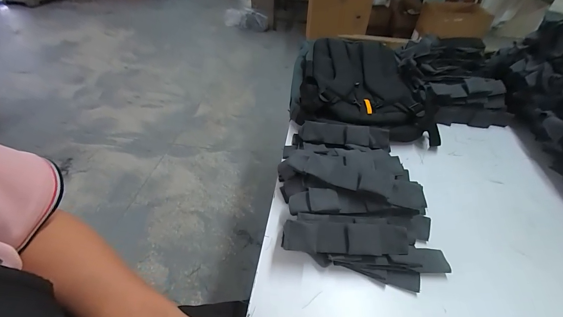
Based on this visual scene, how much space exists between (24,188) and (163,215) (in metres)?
1.310

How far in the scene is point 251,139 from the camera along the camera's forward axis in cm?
195.2

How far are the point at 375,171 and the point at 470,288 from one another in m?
0.234

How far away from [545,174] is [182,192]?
1.537m

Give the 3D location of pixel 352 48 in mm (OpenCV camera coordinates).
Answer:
(242, -373, 892)

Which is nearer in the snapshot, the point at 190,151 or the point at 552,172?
the point at 552,172

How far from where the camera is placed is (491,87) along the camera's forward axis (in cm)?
69.0

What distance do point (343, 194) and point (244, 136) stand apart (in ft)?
5.236

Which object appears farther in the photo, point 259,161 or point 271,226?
point 259,161

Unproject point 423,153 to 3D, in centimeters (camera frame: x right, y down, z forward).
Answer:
(34.8, -1.2, 64.4)

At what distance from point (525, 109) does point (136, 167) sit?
192.5 centimetres

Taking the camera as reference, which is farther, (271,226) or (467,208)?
(467,208)

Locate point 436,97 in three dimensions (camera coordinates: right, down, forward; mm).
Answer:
(406, -158, 689)

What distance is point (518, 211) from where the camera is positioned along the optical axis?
0.533m

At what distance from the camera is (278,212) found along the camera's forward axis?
1.660 feet

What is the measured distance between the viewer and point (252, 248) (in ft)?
4.239

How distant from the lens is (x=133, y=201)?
1.505m

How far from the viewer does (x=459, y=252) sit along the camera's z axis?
463mm

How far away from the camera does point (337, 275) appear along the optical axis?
421 millimetres

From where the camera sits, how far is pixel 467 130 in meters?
0.713

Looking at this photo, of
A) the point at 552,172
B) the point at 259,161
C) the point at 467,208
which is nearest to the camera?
the point at 467,208

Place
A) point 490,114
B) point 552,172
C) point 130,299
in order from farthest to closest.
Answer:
1. point 490,114
2. point 552,172
3. point 130,299

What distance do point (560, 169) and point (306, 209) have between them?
0.636 m
